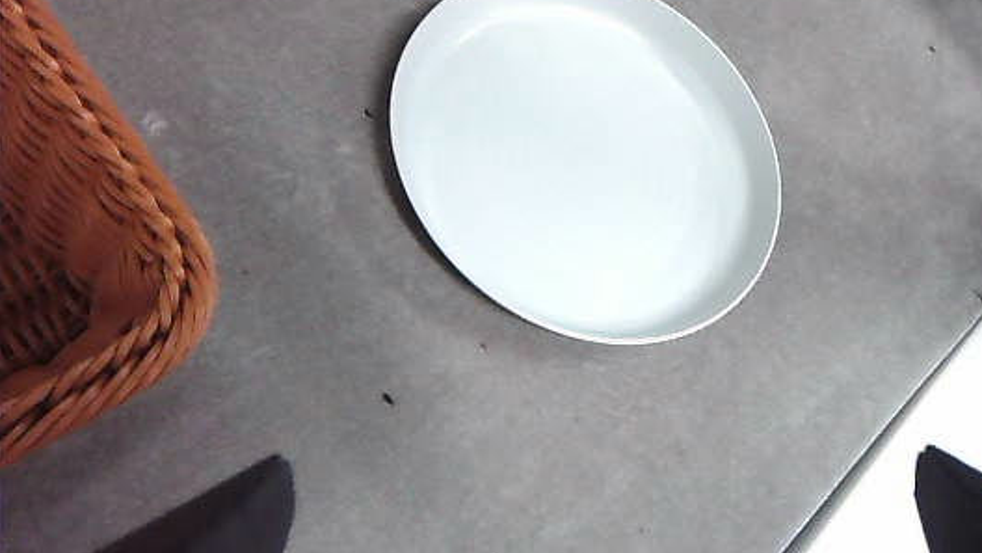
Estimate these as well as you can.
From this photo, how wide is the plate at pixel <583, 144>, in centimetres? That'd be about 18.7 centimetres.
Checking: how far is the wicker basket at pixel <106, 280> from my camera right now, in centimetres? Around 26.7 centimetres.
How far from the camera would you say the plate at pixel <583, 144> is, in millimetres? Estimated at 393 millimetres.
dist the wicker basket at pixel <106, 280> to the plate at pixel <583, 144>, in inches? Somewhere around 8.0 inches.
